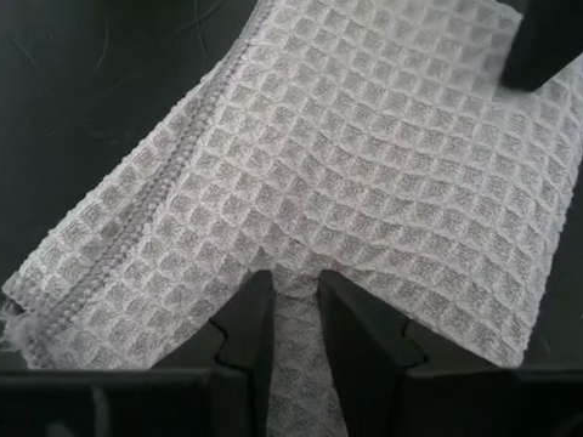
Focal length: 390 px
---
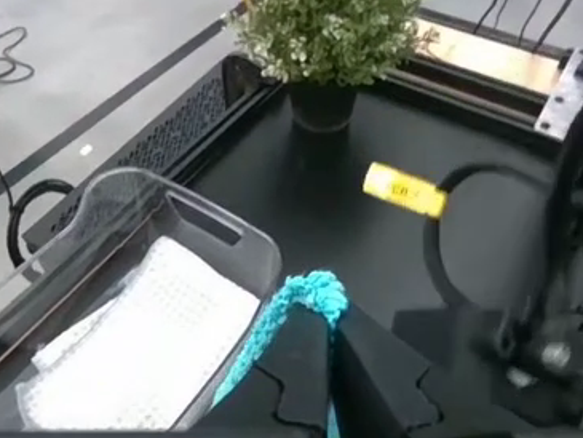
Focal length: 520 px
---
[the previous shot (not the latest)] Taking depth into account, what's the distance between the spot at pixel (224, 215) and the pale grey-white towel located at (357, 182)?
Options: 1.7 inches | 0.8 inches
1.7 inches
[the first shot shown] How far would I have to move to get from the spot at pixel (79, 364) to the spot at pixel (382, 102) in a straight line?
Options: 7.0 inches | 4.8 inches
4.8 inches
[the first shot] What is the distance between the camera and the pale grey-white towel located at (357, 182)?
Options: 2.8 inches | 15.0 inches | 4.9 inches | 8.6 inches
4.9 inches
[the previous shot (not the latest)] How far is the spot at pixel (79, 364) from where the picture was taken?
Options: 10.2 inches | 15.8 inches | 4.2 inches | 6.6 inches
4.2 inches
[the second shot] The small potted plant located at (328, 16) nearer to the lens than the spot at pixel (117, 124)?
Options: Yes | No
Yes
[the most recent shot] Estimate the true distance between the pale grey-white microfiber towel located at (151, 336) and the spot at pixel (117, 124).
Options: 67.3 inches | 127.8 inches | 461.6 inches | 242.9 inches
67.3 inches
